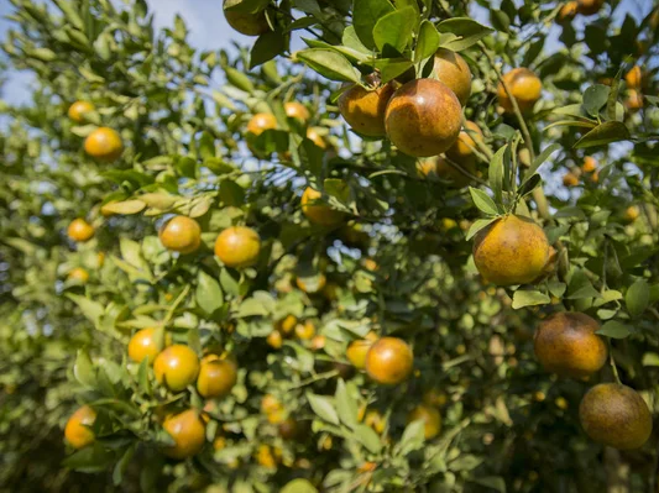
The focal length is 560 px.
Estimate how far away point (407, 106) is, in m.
0.445
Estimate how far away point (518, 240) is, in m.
0.507
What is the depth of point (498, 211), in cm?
53.2
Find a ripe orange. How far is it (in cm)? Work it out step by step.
Position in the image: (423, 117)
Opposite edges: (403, 152), (444, 84)
Apparent size = √((444 - 403)² + (152 - 84)²) = 79 px
Real size ≈ 6.4 cm
Distance = focal length × real size / apparent size = 560 × 6.4 / 79 = 45.4 cm
